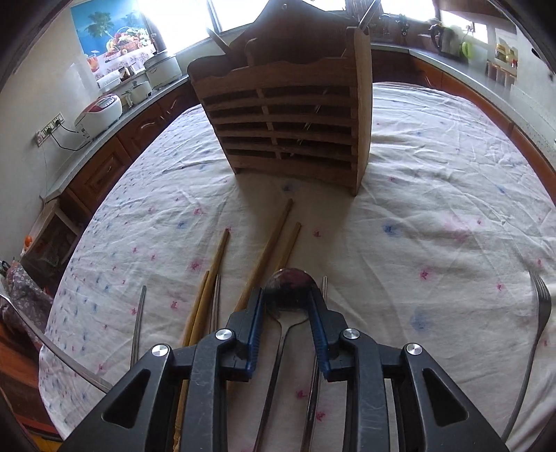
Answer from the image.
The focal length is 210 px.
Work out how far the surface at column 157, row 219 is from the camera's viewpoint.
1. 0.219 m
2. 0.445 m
1. 0.219 m
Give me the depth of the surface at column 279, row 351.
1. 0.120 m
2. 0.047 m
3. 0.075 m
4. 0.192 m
1. 0.120 m
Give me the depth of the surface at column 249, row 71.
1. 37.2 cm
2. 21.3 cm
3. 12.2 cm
3. 12.2 cm
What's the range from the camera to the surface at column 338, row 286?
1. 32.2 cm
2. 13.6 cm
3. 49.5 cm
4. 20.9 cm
2. 13.6 cm
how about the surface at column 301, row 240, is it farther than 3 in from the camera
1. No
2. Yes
2. Yes
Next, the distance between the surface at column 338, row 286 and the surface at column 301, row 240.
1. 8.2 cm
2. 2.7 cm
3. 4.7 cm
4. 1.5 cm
3. 4.7 cm
